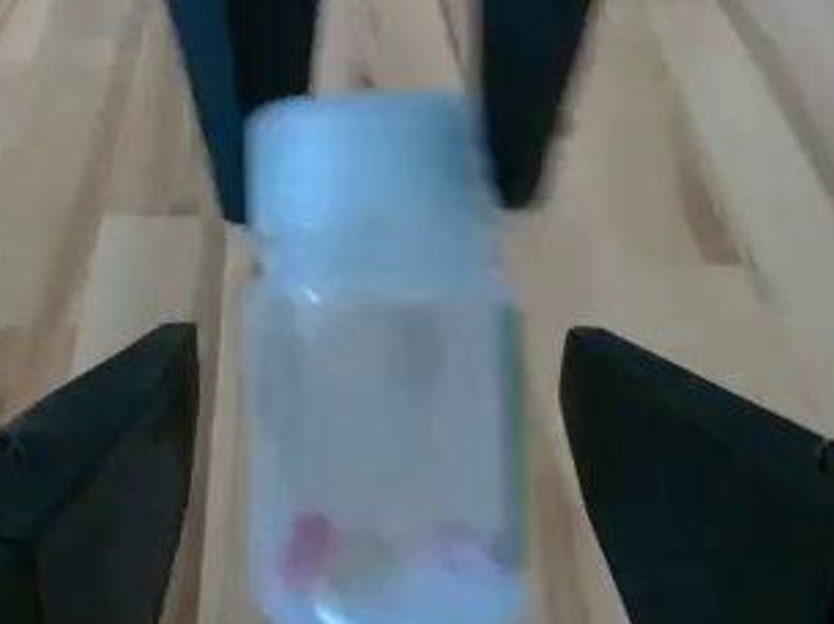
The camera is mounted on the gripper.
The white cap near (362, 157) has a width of 15mm.
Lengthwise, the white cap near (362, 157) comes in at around 28mm.
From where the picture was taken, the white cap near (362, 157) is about 102mm away.
